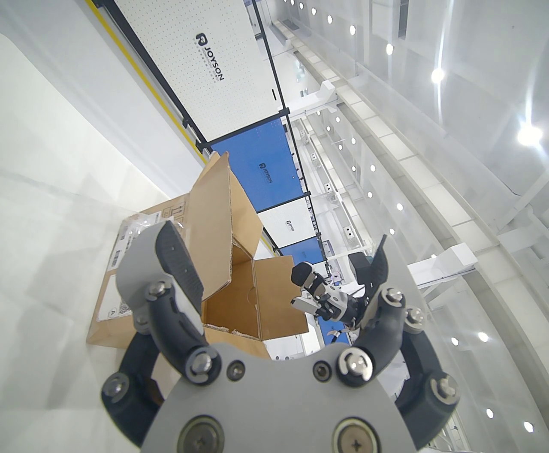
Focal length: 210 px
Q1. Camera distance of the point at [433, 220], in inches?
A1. 218.8in.

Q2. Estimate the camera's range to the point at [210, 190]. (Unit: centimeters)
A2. 30.5cm.

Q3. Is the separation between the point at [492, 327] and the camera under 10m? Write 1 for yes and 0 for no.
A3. 1

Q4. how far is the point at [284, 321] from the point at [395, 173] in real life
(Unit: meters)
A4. 7.068m.

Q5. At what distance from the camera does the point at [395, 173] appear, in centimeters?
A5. 631.7cm.

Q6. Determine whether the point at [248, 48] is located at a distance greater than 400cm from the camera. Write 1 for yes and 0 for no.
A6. 0

